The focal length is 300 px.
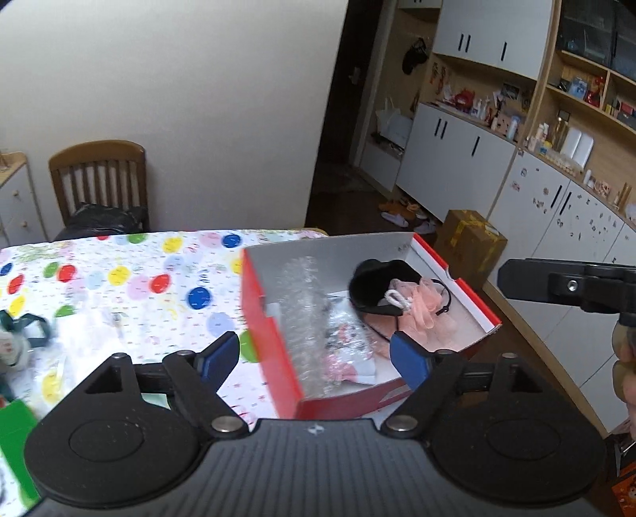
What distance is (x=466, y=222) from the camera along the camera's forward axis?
153.9 centimetres

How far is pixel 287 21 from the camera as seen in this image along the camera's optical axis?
0.80 meters

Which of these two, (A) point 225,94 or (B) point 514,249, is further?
(B) point 514,249

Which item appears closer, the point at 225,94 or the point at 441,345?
the point at 441,345

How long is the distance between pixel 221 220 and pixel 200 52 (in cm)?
71.0

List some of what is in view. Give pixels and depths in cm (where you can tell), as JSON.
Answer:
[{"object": "balloon-print tablecloth", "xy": [131, 278], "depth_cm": 39.8}, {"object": "pink mesh puff", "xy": [425, 310]}, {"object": "black eye mask", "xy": [378, 286], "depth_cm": 37.5}, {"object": "red cardboard box", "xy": [274, 358], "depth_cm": 26.3}, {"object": "wooden chair", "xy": [99, 183], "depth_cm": 88.3}]

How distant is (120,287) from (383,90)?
9.266 ft

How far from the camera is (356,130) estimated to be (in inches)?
108.97

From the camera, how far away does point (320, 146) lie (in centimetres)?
277.7

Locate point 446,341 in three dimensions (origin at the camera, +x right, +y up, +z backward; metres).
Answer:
(0.165, -0.097, -0.344)

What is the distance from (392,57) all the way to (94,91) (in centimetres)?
253.7

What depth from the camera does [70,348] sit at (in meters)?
0.25

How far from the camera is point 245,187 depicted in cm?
118.4

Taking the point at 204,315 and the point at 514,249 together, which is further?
the point at 514,249

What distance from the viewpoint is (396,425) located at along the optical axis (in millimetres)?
56

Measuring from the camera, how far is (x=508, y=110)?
5.062ft

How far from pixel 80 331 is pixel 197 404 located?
13.14 inches

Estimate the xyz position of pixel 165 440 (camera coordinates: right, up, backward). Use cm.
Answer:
(-3.0, -3.6, -4.7)
